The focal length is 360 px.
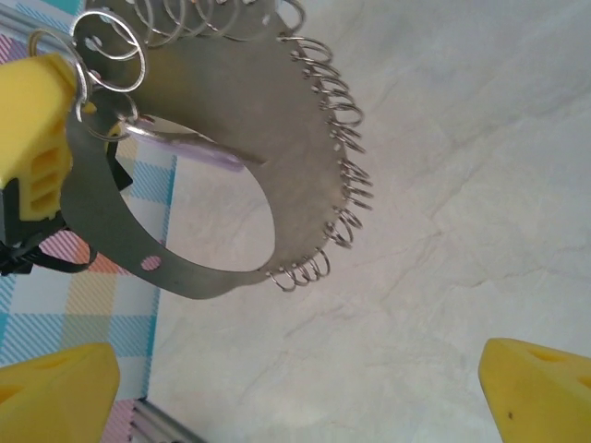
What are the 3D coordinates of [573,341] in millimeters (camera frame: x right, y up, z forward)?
(186, -78, 236)

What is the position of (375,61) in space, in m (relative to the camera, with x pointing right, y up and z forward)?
(0.098, 0.187, 0.418)

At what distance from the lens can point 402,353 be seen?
1.069 feet

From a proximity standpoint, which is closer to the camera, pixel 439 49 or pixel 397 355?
pixel 397 355

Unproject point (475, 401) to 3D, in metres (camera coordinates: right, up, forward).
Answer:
(0.140, -0.136, 0.274)

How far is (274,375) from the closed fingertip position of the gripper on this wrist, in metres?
0.389

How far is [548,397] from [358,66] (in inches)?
16.99

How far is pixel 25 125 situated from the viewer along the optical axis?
0.110m

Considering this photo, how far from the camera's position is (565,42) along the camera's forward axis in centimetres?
27.2

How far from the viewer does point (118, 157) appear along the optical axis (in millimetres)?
812

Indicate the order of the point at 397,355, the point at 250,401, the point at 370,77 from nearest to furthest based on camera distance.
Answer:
the point at 397,355 < the point at 370,77 < the point at 250,401

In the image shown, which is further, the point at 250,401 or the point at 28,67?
the point at 250,401

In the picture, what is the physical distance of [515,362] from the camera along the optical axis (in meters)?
0.079

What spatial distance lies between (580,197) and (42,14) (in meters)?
0.905

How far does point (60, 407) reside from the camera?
0.243ft

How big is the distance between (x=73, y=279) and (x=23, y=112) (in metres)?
0.721

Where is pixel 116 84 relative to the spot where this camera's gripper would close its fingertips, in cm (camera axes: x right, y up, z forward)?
(-6.0, 8.1, 2.8)

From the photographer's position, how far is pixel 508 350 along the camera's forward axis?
8.2cm

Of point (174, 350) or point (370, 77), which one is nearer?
point (370, 77)

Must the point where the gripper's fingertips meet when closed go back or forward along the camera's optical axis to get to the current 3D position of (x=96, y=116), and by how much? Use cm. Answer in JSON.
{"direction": "forward", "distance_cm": 3.0}

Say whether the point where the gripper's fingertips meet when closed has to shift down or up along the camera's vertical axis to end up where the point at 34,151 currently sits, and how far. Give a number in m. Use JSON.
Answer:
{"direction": "up", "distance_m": 0.057}

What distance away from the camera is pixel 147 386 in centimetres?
79.0

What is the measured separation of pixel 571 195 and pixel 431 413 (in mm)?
199

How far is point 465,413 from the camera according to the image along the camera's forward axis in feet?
0.908

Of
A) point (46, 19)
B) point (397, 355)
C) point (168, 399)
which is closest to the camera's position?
point (397, 355)

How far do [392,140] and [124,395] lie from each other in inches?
29.35

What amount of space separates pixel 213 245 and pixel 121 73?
0.522m
